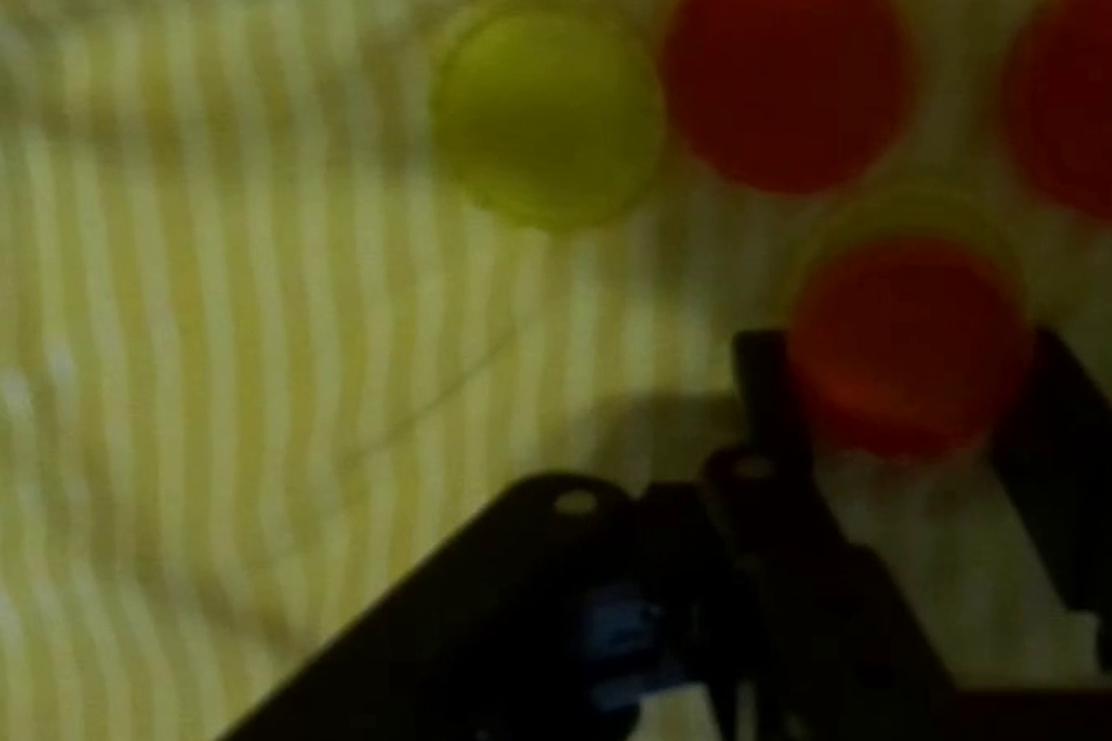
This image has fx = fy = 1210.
Prompt: How much jaw opening does the orange circle require (inches)?
Response: 1.2 inches.

Prompt: Work out how far the orange circle is from the camera's viewpoint. I need it in inches.
Response: 5.7 inches.

